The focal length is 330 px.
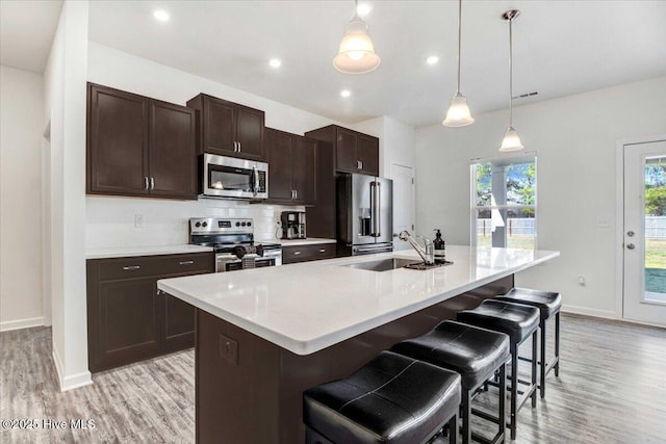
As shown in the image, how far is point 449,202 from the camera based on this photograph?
530 cm

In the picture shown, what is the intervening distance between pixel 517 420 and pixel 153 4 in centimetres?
378

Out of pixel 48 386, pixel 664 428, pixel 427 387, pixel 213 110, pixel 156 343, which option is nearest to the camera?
pixel 427 387

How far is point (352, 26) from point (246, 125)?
7.36 ft

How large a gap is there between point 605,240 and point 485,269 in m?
3.23

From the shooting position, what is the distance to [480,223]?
199 inches

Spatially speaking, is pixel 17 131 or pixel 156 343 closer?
pixel 156 343

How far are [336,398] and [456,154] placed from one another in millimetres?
4891

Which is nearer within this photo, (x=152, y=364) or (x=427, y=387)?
(x=427, y=387)

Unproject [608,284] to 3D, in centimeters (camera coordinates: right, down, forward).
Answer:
(333, 76, 396)

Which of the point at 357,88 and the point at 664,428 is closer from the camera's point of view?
the point at 664,428

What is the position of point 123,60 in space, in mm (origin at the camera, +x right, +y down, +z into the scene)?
(-2031, -1562, 3166)

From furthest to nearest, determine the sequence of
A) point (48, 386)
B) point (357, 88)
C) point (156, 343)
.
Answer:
point (357, 88)
point (156, 343)
point (48, 386)

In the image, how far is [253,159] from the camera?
3.73 meters

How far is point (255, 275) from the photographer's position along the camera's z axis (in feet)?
5.50

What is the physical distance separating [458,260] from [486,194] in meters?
3.13

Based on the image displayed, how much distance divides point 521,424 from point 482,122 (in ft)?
13.7

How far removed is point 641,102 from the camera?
377cm

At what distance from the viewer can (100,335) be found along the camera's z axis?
2.50 m

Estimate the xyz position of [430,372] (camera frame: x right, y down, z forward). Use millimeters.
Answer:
(353, 548, 1188)

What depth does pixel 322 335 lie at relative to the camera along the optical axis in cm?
82

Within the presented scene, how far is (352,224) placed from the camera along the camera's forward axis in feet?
14.2

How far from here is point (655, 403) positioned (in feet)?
7.03
